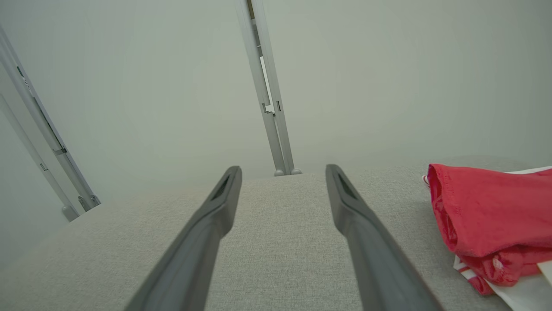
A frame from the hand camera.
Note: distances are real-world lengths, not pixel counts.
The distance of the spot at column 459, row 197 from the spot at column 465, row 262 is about 0.066 m.
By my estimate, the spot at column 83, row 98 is 0.877 m from the camera.
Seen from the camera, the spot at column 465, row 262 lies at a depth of 0.206 m.
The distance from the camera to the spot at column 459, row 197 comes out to 0.226 m.
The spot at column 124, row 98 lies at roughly 0.844 m from the camera.
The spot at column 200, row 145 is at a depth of 0.865 m.
